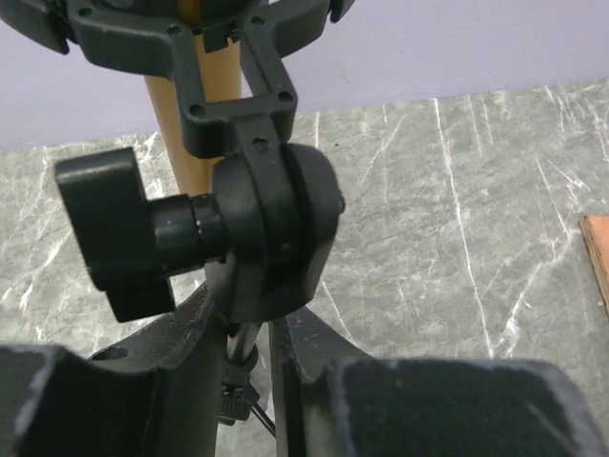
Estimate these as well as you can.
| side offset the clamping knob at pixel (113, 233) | 1.5 centimetres to the left. |
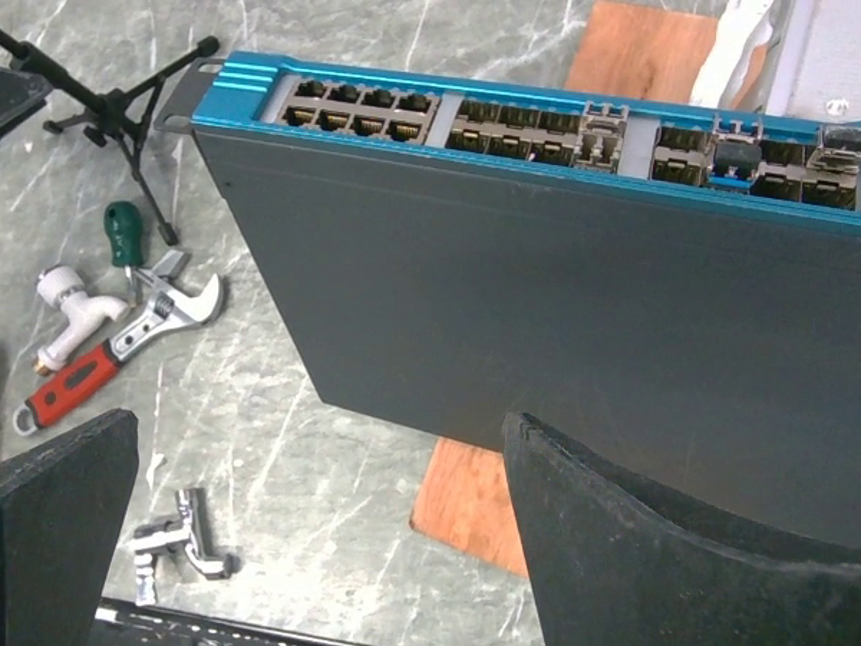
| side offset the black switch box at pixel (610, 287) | 11.0 centimetres to the right. |
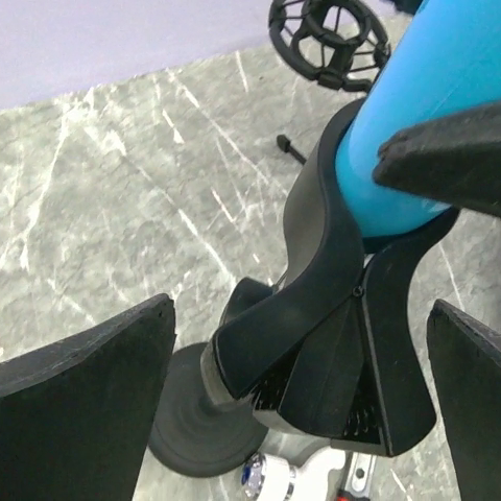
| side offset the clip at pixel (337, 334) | 1.1 centimetres to the right. |
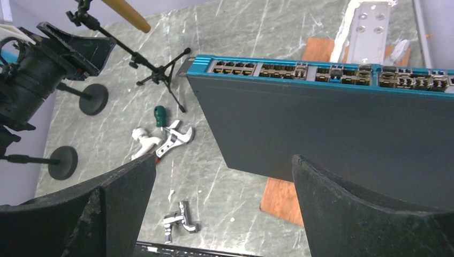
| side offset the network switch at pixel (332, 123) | 13.9 centimetres to the right. |
